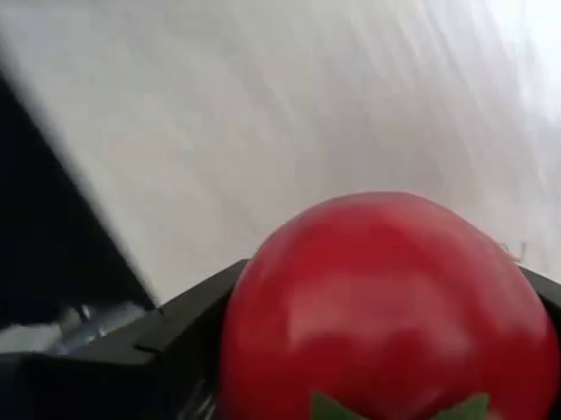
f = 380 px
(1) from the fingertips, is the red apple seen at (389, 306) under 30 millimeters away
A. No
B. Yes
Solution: A
